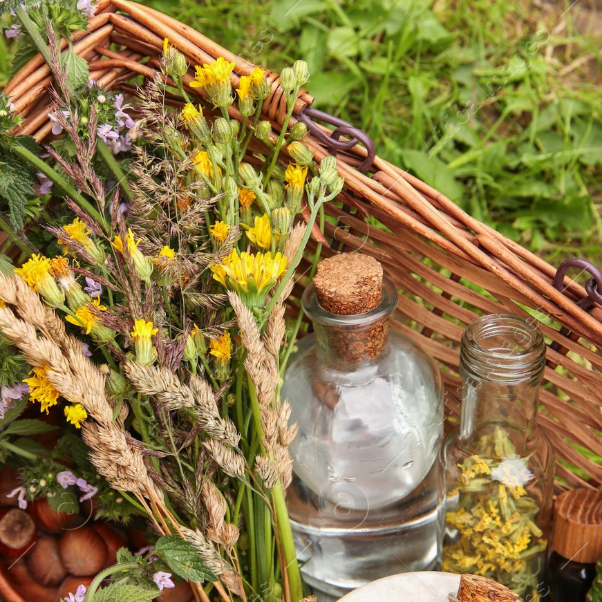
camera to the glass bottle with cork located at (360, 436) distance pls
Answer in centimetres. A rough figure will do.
50 cm

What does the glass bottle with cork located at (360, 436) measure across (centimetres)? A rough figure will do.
6 cm

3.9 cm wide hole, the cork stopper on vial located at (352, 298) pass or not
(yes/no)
yes

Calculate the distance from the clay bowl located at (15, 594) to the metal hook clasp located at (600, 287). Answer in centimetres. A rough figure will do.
28 cm

